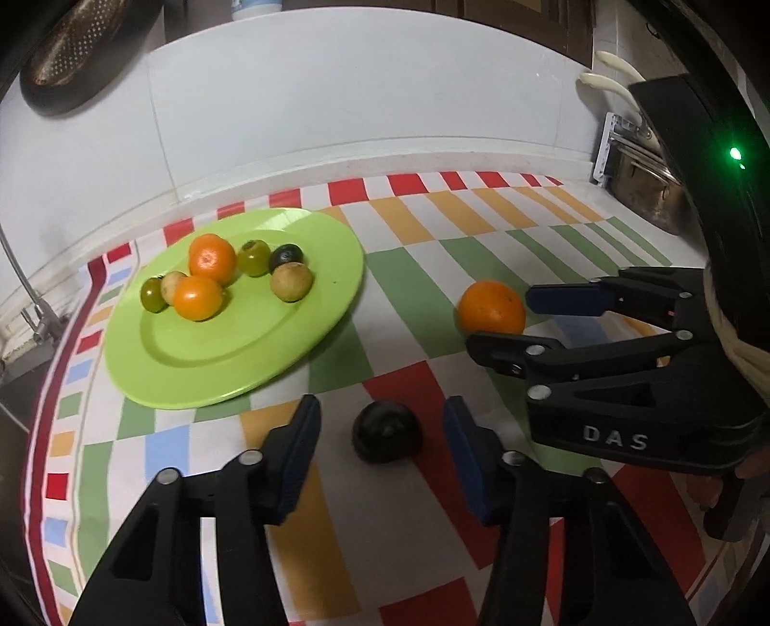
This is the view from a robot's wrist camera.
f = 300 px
Query: Is the round brown fruit located at 292,279 more than 60 mm wide, edge to edge? (Y/N)
Result: N
Query: With the gripper opened to 11 mm, will the dark fruit located at 386,431 fit between the fingers? (Y/N)
Result: N
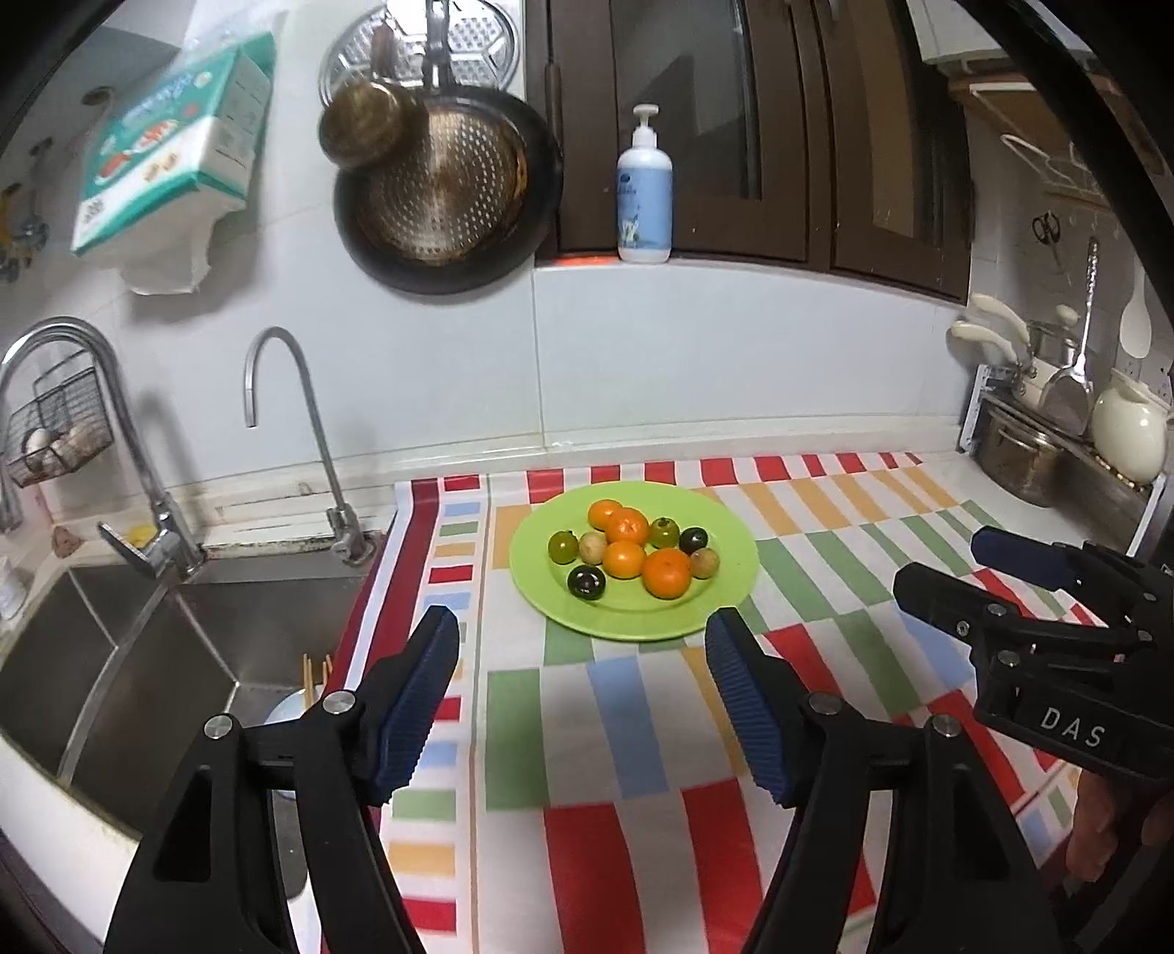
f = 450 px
Query: Is the orange located at 666,574 more than 70 mm wide, edge to edge? (Y/N)
Result: N
